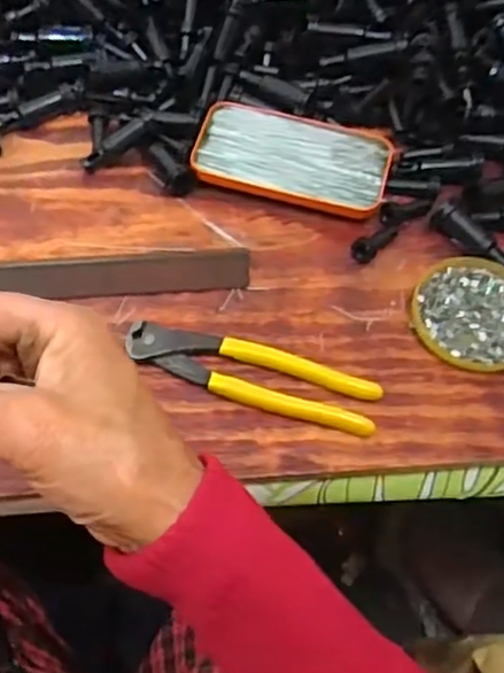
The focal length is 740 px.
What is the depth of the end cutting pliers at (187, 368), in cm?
48.6
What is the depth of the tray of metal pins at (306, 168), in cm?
56.4
